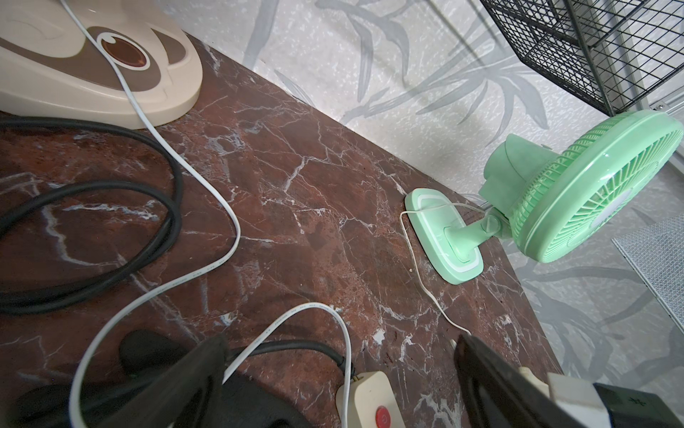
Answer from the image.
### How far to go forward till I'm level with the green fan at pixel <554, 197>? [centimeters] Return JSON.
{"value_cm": 20.4}

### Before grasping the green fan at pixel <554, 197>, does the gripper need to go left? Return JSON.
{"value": false}

